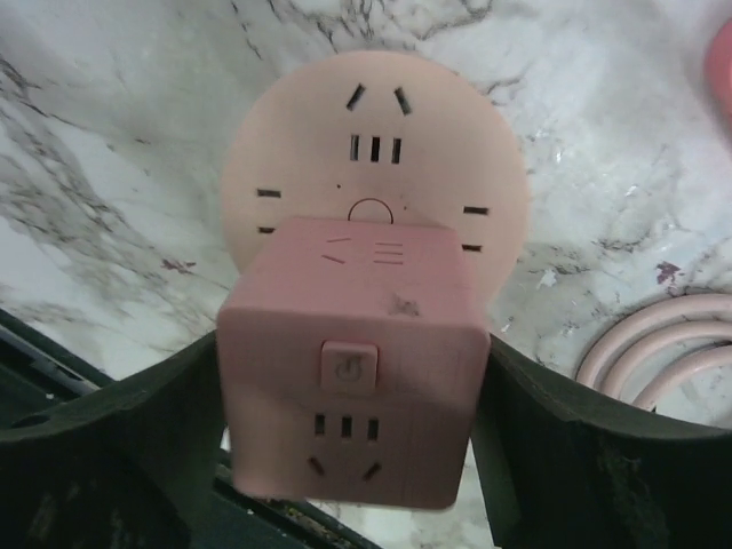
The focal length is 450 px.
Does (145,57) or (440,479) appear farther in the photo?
(145,57)

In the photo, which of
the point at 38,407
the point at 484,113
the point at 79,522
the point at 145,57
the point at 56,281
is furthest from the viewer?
the point at 38,407

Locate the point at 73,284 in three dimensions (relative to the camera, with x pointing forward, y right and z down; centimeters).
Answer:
(19.6, -13.1, 0.3)

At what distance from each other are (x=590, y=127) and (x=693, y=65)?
0.115ft

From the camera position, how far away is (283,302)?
0.318 feet

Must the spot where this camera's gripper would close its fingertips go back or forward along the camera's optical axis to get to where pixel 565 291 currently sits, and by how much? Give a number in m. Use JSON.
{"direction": "forward", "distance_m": 0.033}

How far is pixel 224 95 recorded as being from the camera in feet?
0.519

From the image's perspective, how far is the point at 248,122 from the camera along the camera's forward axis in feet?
0.440

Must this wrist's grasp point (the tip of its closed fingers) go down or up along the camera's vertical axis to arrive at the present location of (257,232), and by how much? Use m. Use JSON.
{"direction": "up", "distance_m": 0.034}

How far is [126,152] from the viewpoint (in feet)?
0.555

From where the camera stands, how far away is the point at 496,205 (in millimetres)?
140

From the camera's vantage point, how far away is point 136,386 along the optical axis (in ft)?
0.309

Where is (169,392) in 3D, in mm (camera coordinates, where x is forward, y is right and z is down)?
(96, -43, 25)

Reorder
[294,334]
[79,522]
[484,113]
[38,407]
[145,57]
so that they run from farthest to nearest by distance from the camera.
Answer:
1. [38,407]
2. [145,57]
3. [484,113]
4. [294,334]
5. [79,522]

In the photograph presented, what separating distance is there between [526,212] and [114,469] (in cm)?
12.5

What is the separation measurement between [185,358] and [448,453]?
6.9 cm

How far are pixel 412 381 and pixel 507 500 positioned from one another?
0.039 meters

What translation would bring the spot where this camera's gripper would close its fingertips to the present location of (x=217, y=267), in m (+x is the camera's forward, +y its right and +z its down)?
(0.039, -0.058, -0.024)

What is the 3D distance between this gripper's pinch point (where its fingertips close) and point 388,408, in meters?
0.049

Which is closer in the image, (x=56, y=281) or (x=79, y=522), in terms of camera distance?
(x=79, y=522)

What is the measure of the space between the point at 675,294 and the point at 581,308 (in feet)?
0.122

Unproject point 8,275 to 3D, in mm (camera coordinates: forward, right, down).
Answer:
(196, -160, -1)

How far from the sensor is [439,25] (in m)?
0.145

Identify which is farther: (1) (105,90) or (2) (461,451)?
(1) (105,90)

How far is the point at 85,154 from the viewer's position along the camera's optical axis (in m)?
0.171

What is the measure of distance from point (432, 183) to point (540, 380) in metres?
0.068

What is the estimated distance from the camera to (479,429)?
12.8cm
